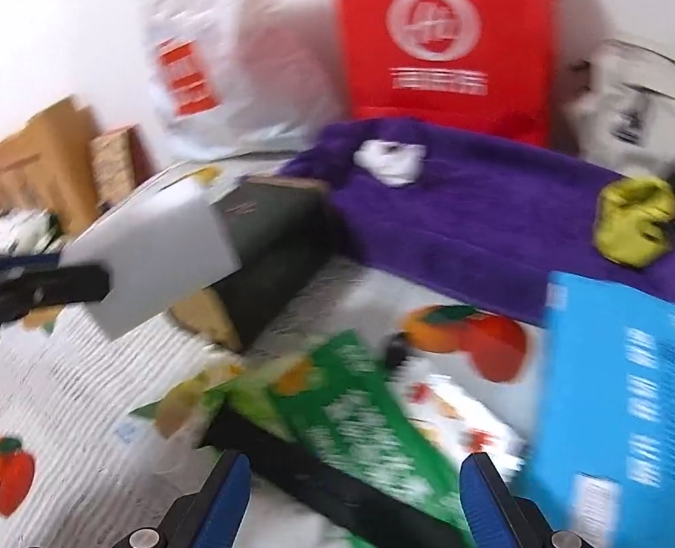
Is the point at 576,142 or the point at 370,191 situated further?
the point at 576,142

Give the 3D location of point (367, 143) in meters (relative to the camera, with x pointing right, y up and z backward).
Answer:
(0.031, 0.146, -0.444)

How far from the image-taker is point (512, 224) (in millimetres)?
326

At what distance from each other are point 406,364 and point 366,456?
0.084m

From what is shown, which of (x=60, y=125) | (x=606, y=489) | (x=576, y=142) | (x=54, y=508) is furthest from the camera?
(x=60, y=125)

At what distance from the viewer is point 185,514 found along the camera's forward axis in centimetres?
7.6

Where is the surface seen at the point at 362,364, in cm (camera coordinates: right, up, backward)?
(1.1, -4.1, -18.4)

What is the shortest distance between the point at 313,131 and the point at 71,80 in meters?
0.750

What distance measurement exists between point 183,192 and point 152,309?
60 mm

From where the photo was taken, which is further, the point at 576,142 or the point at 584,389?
the point at 576,142

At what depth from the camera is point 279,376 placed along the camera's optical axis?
205 mm

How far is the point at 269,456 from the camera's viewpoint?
167 mm

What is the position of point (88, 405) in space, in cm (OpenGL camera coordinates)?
(-17.7, -8.4, -24.2)

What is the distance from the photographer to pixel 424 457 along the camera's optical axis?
148 millimetres

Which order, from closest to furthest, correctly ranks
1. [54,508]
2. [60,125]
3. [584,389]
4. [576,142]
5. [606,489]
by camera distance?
[606,489]
[584,389]
[54,508]
[576,142]
[60,125]

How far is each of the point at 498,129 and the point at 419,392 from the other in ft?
1.118

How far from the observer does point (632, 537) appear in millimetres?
91

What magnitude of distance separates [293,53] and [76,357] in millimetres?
396

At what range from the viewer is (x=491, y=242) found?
0.310 meters

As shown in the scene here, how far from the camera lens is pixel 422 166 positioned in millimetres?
416

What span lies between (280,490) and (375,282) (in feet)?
0.560

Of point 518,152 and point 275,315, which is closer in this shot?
point 275,315

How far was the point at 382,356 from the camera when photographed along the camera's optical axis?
9.39 inches
